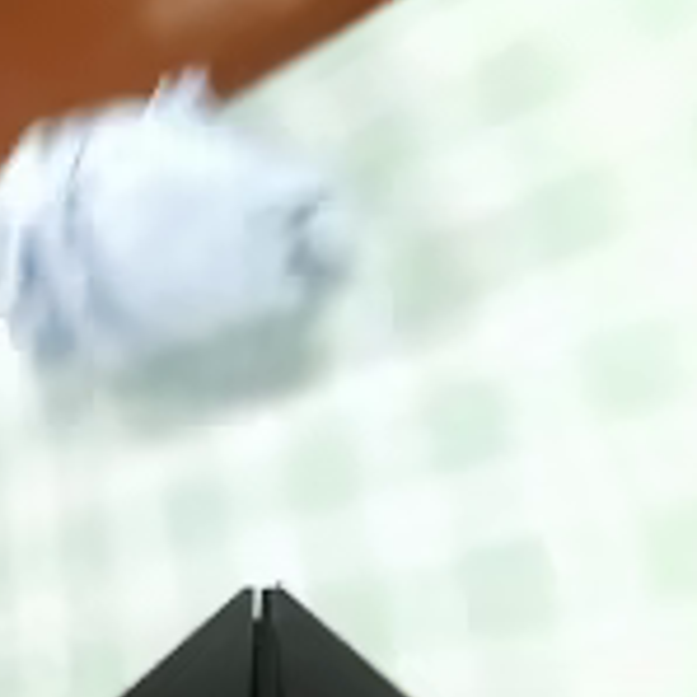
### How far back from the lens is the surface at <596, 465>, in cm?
46.3

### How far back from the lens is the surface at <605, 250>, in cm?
48.4

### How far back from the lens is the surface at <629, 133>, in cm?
49.1

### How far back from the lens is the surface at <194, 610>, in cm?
53.5

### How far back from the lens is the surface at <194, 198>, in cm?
50.5

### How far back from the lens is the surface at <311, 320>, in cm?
55.0

